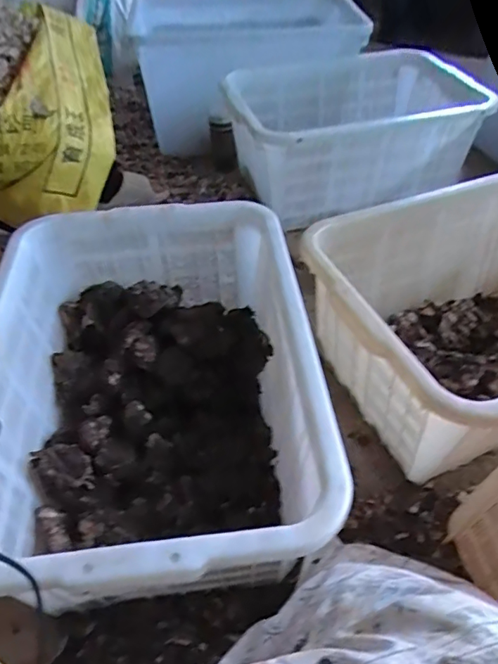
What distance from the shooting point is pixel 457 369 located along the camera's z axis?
2.891 feet

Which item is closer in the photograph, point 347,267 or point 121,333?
point 121,333

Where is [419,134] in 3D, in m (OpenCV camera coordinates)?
(0.410, -0.473, 1.180)

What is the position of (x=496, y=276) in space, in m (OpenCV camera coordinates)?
(0.563, -0.127, 1.098)

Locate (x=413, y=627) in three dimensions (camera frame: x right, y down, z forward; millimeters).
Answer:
(113, 202, 322)

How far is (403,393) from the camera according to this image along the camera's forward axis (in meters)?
0.680

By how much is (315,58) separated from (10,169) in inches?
37.62

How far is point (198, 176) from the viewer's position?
57.55 inches

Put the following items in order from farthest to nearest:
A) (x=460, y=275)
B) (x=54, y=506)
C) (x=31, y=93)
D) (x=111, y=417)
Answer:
(x=460, y=275) > (x=31, y=93) > (x=111, y=417) > (x=54, y=506)

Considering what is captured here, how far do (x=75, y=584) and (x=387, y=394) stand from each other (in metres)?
0.495

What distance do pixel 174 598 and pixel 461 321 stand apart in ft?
2.385

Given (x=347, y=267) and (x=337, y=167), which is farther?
(x=337, y=167)

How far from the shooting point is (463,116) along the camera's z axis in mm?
1193

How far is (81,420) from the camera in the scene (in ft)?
2.546

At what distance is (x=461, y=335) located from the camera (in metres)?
0.965

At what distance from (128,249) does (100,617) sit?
59.0 cm

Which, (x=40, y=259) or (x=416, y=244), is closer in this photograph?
(x=40, y=259)

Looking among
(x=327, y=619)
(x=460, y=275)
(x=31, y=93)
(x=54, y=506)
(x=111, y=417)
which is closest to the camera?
(x=327, y=619)

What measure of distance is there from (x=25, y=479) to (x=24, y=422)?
80 mm

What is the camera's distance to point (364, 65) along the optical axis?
144.1 cm

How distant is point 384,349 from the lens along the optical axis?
2.142 feet

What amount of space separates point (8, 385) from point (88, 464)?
0.157 metres

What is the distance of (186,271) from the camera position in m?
0.989
